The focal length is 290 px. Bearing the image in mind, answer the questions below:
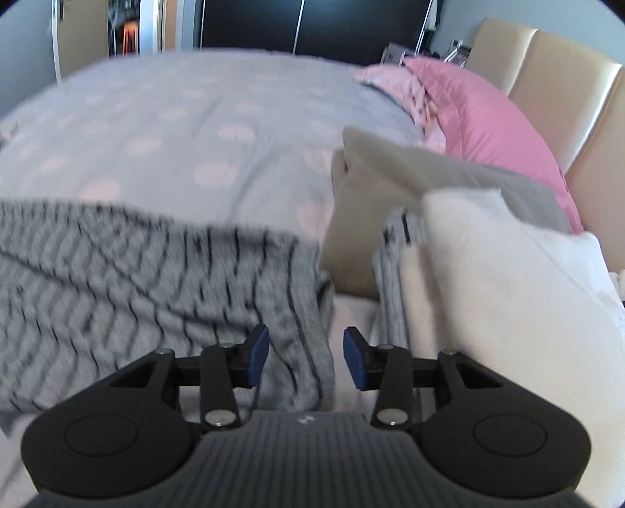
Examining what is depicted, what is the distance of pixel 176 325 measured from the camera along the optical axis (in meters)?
0.211

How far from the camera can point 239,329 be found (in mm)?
215

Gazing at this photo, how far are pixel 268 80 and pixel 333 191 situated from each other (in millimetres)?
564

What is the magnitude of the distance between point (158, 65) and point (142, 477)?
3.958 ft

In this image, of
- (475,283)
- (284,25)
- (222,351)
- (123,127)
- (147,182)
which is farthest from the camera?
(284,25)

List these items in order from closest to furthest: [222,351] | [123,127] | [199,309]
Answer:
[222,351] → [199,309] → [123,127]

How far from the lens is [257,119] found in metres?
0.538

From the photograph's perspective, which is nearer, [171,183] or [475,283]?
[475,283]

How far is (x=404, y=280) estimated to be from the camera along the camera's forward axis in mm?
160

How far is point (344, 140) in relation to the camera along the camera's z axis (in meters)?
0.410

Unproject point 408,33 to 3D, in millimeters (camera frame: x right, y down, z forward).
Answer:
(728, -1677, 1550)

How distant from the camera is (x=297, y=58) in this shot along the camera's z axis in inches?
40.27

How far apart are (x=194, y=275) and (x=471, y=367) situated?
0.225 m

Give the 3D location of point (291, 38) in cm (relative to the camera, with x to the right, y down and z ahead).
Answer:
(-12.9, -161.5, 164.9)

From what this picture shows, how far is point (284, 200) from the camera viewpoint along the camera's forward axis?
1.256 feet

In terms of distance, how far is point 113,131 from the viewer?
0.437 meters

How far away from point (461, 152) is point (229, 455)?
62.0cm

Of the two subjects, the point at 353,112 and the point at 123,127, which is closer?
the point at 123,127

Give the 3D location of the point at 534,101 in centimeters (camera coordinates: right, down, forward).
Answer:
(78.8, -56.1, 66.8)

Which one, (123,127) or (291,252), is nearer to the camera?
(291,252)

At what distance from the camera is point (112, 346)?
19.1 cm

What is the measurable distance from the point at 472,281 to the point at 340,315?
0.590 feet

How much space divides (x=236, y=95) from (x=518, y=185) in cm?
65.4
